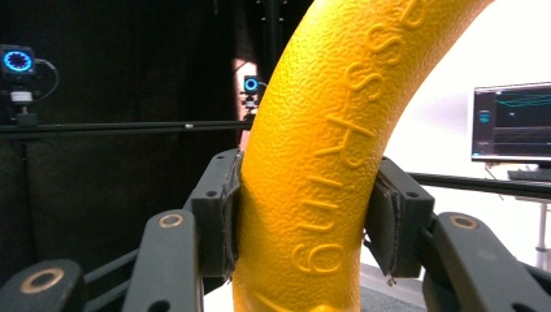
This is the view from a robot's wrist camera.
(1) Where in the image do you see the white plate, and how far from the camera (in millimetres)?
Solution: No white plate in view, so I can't say.
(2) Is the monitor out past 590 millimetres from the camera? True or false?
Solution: True
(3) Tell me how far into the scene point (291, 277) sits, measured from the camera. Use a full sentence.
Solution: The depth at point (291, 277) is 76 millimetres.
